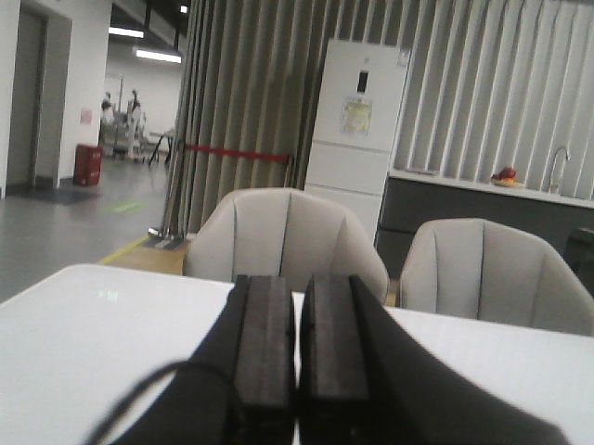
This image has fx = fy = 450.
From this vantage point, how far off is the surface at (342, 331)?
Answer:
The distance from the camera to the surface at (342, 331) is 9.2 cm.
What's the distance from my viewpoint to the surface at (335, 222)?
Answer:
The surface at (335, 222) appears at a camera distance of 117.1 cm.
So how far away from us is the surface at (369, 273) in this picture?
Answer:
The surface at (369, 273) sits 109.2 cm from the camera.
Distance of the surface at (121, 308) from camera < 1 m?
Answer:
yes
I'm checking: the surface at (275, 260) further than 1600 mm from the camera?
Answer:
no
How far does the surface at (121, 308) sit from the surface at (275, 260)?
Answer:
The surface at (121, 308) lies at a distance from the surface at (275, 260) of about 51.5 cm.
